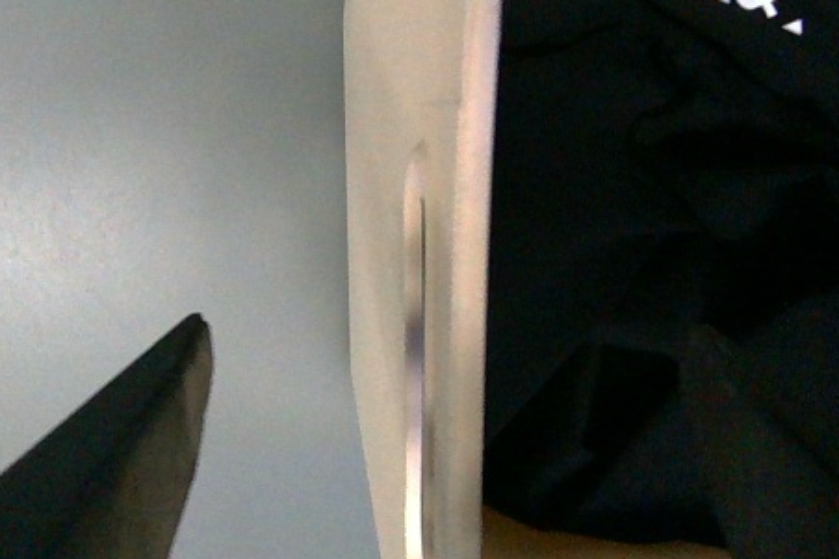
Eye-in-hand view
**Question:** Identify whether the black garment at x=713, y=164 is left or right of the gripper in the image.
(A) right (B) left
**Answer:** (A) right

**Question:** In the direction the gripper is pointing, how far off is the black garment at x=713, y=164?
(A) 6.1 inches (B) 11.8 inches
**Answer:** (A) 6.1 inches

